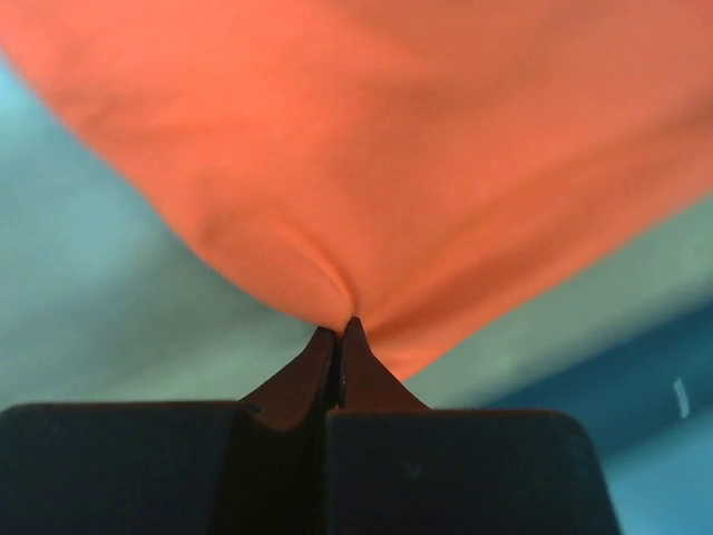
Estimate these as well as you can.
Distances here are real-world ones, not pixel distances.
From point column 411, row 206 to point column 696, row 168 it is 11 cm.
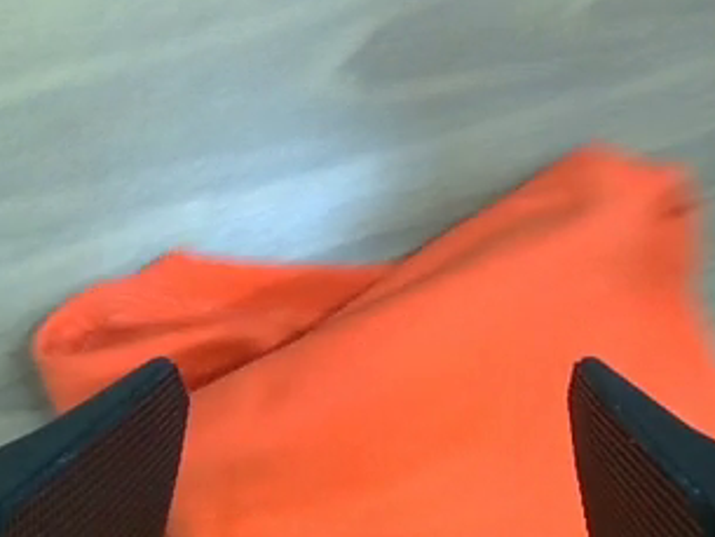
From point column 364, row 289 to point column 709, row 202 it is 17 cm.
